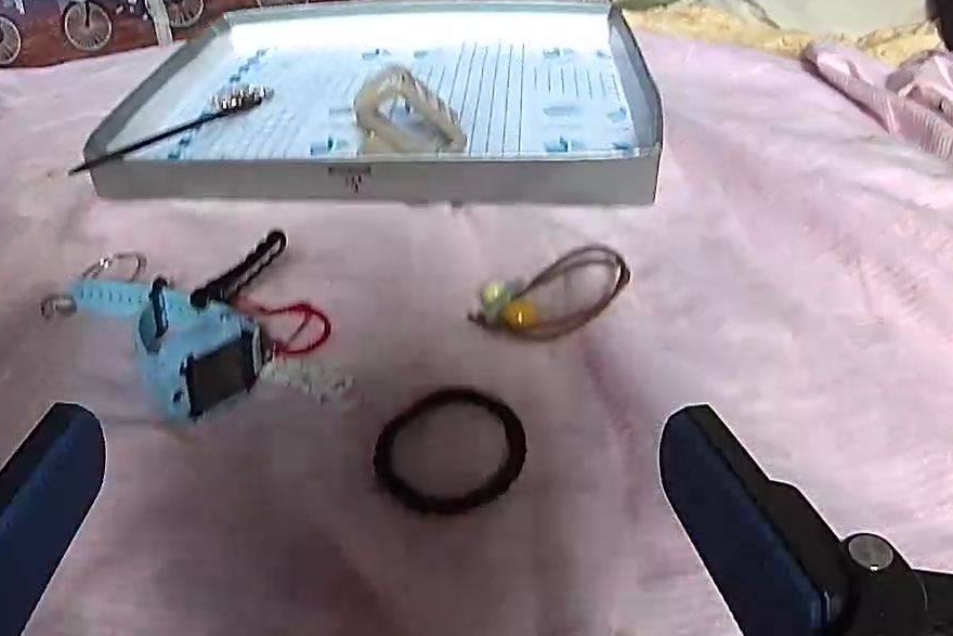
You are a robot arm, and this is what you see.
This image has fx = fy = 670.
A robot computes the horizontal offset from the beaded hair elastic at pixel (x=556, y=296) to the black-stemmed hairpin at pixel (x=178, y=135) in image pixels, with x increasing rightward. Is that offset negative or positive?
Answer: negative
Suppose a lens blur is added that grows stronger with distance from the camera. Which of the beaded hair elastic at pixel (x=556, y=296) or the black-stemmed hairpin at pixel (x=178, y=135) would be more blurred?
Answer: the black-stemmed hairpin
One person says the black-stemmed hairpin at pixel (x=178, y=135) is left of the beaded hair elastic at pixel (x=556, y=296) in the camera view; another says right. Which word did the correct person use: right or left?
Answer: left
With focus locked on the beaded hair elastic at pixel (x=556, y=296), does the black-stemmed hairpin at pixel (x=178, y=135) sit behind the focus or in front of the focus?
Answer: behind the focus
